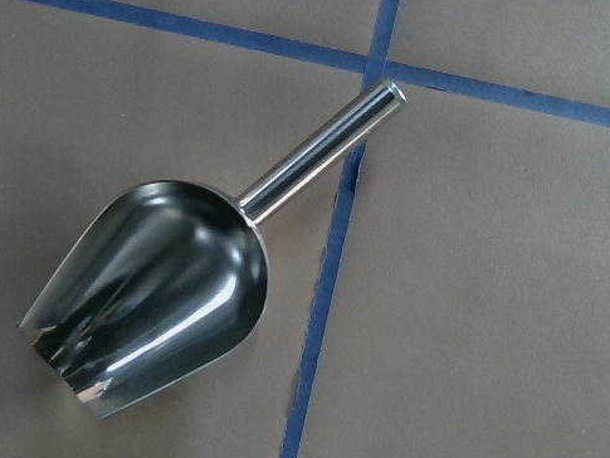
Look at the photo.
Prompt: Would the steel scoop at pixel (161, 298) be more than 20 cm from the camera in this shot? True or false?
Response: True.

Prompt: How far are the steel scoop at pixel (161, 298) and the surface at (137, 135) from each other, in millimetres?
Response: 96 mm.

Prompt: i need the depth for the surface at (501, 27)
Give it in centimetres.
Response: 33.5 cm.

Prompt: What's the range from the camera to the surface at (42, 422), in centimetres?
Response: 32.9 cm.

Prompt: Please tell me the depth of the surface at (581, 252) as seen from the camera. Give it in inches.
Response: 13.6 in.

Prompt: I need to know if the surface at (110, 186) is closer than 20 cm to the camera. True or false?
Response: False.

